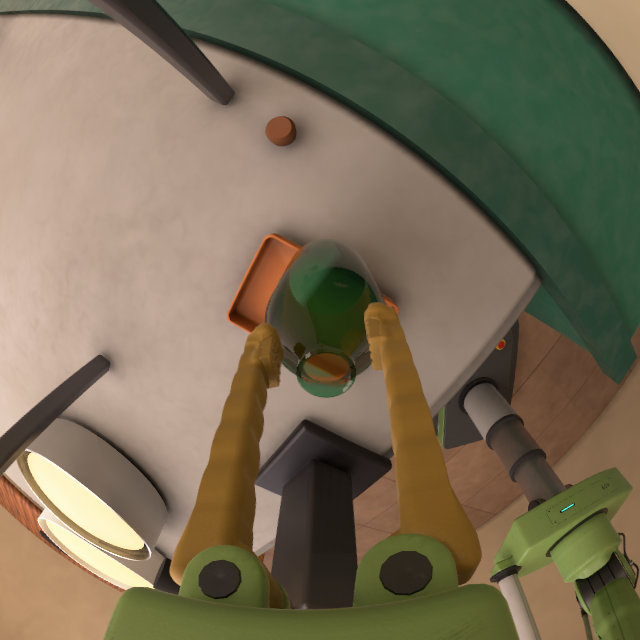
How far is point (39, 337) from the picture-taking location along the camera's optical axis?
406mm

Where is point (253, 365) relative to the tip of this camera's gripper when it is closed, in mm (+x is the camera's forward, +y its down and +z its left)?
(-37, 13, 33)

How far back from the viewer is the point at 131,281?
367 mm

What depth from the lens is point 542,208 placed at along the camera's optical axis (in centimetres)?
31.0

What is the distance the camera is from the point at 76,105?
0.266 m

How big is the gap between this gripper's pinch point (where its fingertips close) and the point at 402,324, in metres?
0.235

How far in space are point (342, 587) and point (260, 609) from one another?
1.147 feet

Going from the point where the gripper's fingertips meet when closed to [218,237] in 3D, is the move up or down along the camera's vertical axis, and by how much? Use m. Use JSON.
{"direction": "up", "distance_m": 0.112}

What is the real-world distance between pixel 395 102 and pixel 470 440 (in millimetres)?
1415

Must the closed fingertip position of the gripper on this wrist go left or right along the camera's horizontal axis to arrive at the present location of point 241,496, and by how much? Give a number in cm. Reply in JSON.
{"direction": "left", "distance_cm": 2.2}

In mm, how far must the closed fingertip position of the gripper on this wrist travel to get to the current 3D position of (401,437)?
103

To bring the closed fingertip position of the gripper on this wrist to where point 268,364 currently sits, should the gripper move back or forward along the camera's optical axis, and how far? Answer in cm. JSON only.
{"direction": "back", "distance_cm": 3.4}

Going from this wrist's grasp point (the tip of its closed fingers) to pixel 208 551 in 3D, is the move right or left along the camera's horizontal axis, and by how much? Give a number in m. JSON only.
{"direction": "left", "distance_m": 0.025}

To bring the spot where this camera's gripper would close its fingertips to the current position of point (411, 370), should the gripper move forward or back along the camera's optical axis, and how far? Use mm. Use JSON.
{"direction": "back", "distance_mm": 70}

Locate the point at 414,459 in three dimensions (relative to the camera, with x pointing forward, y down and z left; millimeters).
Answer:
(65, 34, -23)

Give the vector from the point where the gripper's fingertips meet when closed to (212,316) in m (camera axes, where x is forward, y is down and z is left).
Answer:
(0.210, -0.013, 0.147)

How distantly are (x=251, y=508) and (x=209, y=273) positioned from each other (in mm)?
338

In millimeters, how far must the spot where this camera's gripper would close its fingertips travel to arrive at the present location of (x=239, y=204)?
240

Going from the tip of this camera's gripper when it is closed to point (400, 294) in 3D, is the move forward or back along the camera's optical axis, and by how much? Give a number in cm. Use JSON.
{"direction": "forward", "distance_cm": 19.5}

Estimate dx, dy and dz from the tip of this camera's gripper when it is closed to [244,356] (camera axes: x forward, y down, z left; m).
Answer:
(-0.028, 0.010, 0.040)
